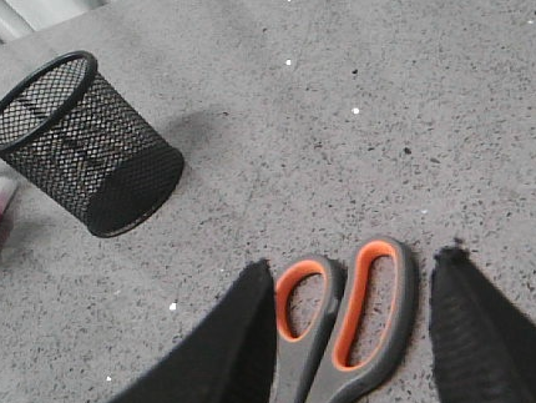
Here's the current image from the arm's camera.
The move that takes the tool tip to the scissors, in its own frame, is 15 mm to the left, 125 mm down and 115 mm forward.
